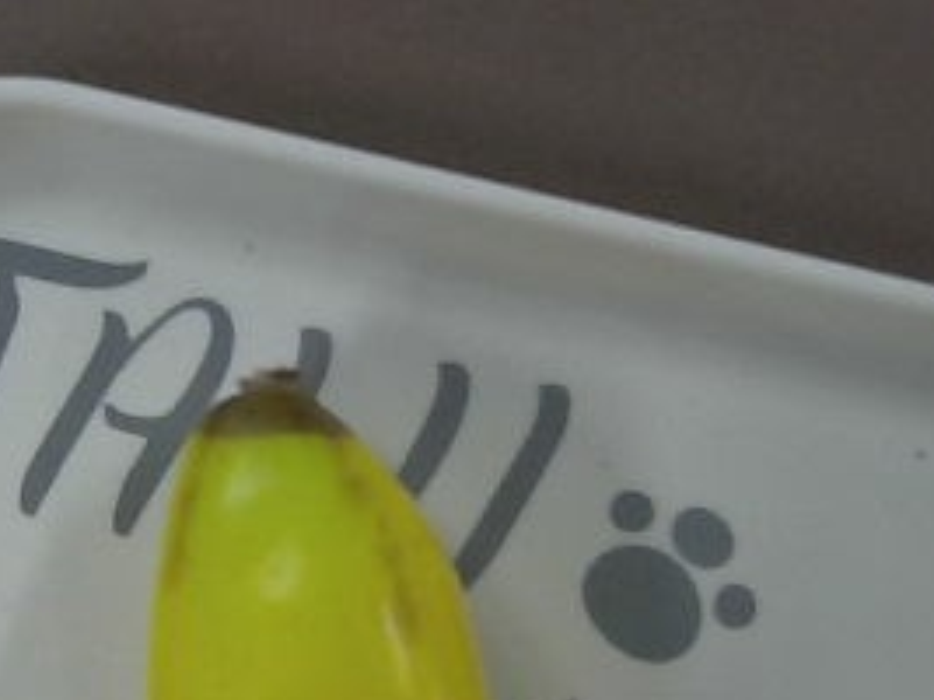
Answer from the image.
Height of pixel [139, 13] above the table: 0 inches
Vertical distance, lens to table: 7 inches
